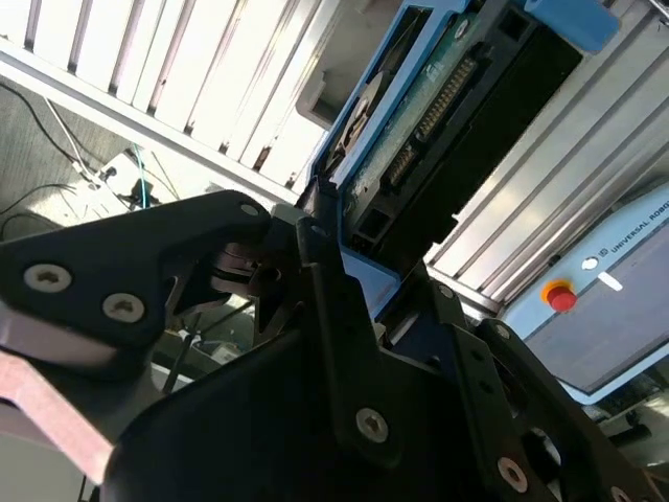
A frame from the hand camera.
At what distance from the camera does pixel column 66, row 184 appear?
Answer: 138.5 cm
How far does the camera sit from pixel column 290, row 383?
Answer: 7.4 cm
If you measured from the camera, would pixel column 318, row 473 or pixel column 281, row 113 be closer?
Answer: Pixel column 318, row 473
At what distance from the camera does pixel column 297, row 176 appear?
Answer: 46.1 cm
